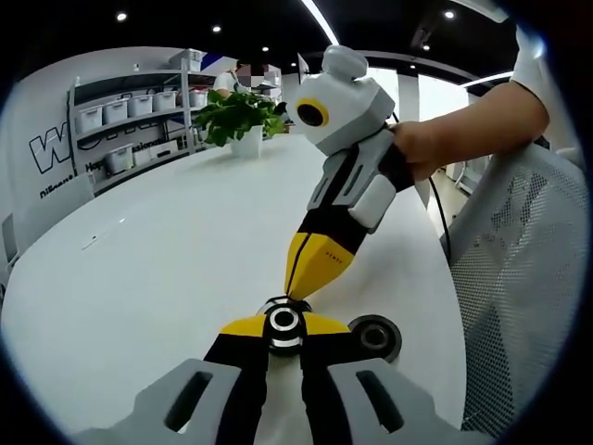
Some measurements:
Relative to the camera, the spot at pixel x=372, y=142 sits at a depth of 0.125 meters.
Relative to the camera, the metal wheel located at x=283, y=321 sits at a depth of 0.127 meters.
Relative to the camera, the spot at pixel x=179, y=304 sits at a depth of 0.151 meters.
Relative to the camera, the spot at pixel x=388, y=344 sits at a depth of 0.099 meters.
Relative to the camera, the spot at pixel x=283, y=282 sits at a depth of 0.179 meters.
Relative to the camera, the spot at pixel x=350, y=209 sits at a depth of 0.113 meters.
